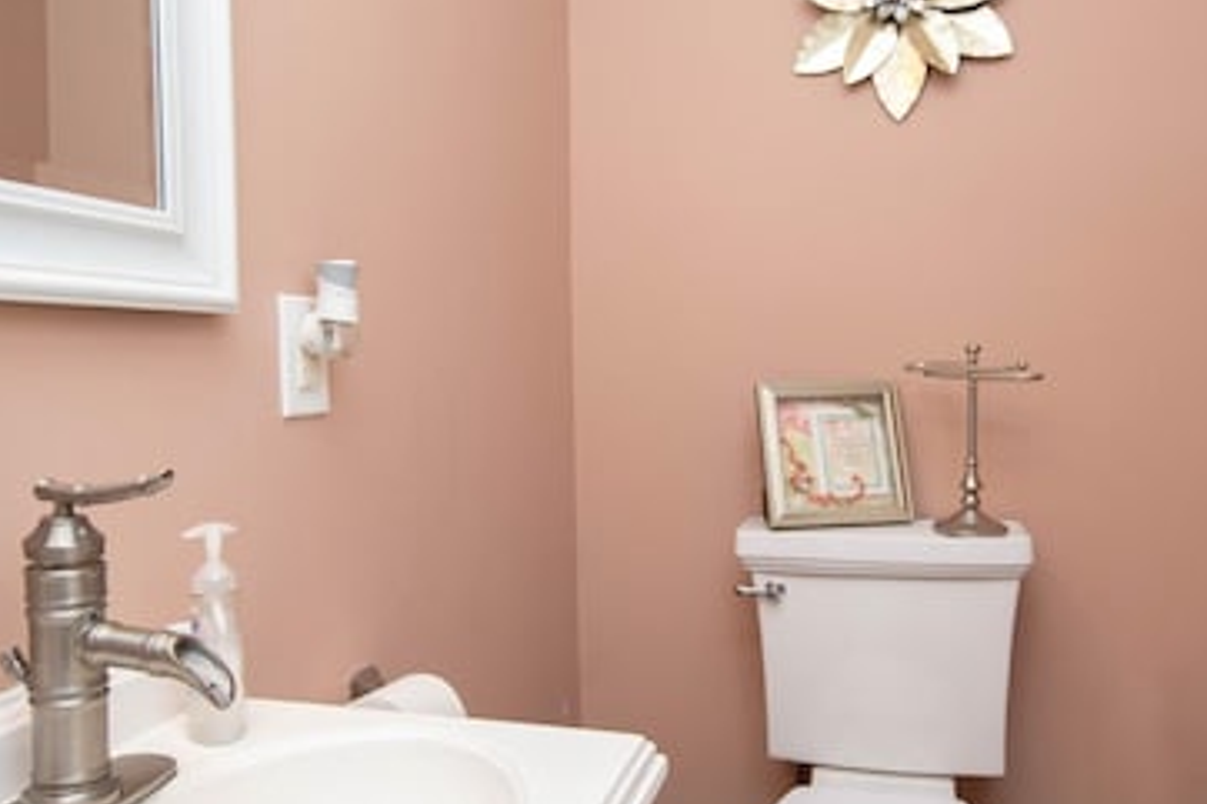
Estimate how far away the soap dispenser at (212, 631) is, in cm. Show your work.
Edges: (211, 522), (218, 746)
True span ≈ 18.8 cm
Apparent span = sqrt((218 - 211)^2 + (746 - 522)^2) = 224 px
Focal length ≈ 990 px
Distance = focal length * true span / apparent span = 990 * 18.8 / 224 = 83.1 cm
